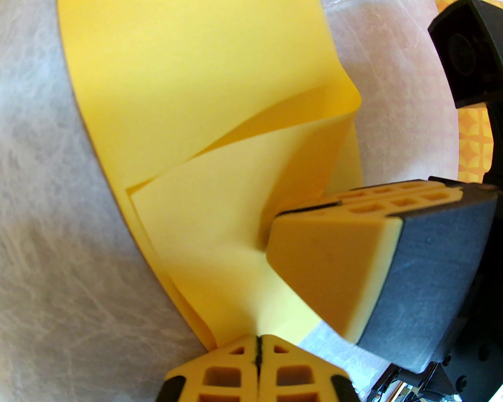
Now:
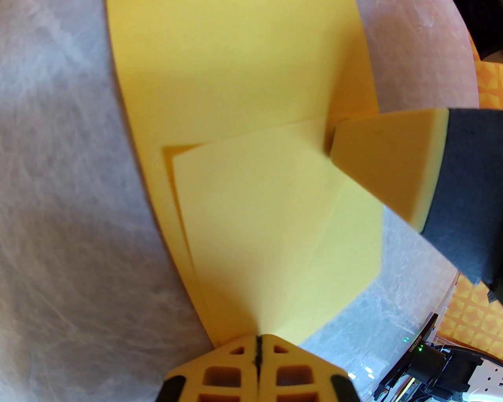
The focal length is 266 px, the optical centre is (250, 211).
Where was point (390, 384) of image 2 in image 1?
[382, 390]
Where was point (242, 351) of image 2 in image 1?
on the gripper
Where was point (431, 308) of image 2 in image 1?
hidden
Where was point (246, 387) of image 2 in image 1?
on the gripper
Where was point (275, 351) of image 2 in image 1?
on the gripper
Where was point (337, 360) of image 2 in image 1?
[338, 358]
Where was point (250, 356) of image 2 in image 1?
on the gripper
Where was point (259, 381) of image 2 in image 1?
on the gripper
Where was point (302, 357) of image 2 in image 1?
on the gripper
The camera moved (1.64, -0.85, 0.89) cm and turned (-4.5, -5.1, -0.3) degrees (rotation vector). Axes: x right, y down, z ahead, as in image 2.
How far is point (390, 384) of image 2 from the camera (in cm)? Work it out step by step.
Same point in image 1: (382, 390)
Lens distortion: too large to triangulate
Estimated depth ≈ 29.8 cm
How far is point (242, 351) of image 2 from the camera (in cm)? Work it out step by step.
Same point in image 1: it moves with the camera, so can't triangulate
Estimated depth ≈ 7.8 cm
